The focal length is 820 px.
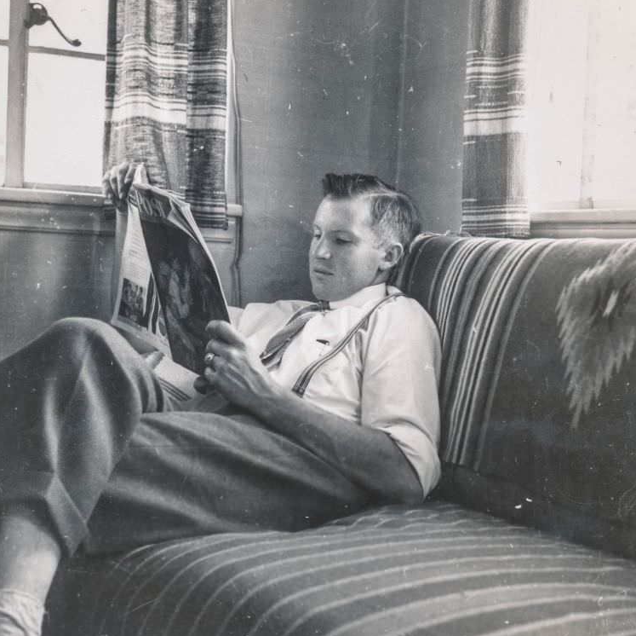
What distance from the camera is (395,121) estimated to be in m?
1.39

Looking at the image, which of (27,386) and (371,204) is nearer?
(27,386)

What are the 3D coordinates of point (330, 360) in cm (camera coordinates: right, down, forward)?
(2, 6, 122)

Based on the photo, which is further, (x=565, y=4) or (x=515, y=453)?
(x=565, y=4)

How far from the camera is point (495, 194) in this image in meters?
1.42

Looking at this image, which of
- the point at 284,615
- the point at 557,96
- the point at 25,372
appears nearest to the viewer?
the point at 284,615

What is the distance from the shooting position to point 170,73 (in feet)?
4.60

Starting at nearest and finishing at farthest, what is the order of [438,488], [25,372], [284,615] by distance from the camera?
1. [284,615]
2. [25,372]
3. [438,488]

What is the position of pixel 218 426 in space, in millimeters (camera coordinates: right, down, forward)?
(-128, 140, 1052)

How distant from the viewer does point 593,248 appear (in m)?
1.05

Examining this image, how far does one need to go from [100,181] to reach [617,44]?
2.77 feet

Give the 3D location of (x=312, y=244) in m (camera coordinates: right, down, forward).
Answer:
(-0.01, -0.12, 1.32)

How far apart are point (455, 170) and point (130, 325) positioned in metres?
0.66

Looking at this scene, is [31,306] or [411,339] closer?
[31,306]

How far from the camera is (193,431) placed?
1.02 metres

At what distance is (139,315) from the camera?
119cm

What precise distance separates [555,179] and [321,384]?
61 cm

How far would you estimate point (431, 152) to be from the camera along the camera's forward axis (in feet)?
4.82

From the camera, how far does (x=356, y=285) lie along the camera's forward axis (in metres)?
1.32

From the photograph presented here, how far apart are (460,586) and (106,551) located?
16.1 inches

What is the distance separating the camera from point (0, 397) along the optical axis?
901 mm

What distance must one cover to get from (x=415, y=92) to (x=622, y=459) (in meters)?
0.72

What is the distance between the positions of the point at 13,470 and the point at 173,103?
753 millimetres
